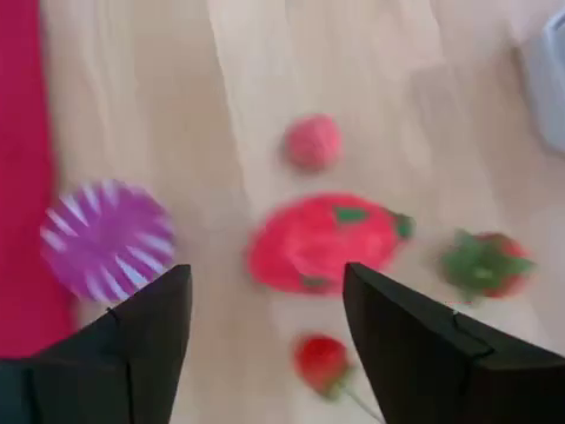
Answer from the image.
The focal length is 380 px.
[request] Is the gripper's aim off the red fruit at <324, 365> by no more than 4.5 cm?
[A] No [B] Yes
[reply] [A] No
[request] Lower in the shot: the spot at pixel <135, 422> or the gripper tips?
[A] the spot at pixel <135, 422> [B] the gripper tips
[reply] [A] the spot at pixel <135, 422>
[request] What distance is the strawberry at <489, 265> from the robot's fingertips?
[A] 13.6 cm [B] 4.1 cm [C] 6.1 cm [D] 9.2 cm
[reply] [A] 13.6 cm
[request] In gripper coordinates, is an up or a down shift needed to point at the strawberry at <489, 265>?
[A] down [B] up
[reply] [A] down
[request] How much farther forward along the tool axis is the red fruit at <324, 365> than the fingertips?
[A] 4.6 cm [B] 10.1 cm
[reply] [A] 4.6 cm
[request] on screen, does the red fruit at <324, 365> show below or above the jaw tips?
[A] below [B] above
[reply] [A] below
